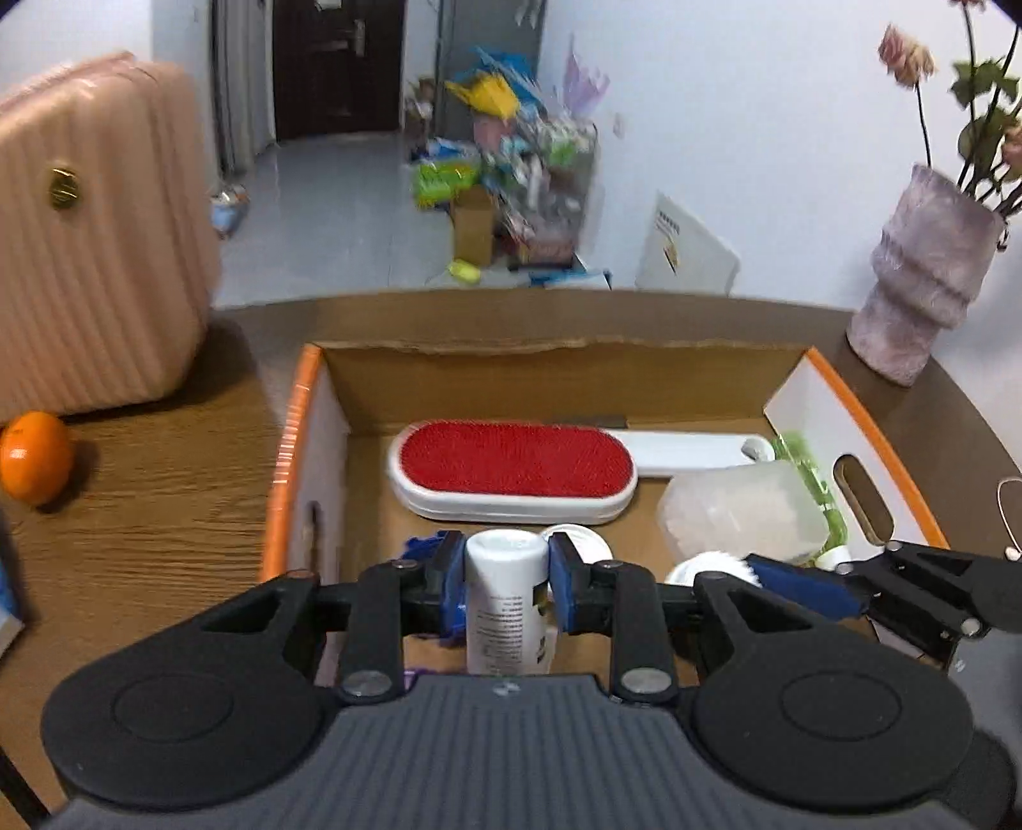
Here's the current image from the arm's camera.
Query: If I push the ribbed pink suitcase @ x=133, y=211 from its right side, will it move away from the centre or toward the centre of the photo?
Result: Away from the centre.
Query: Sorting the image centre and the ribbed pink suitcase @ x=133, y=211 by x descending, which comes first, the object or the centre?
Result: The centre.
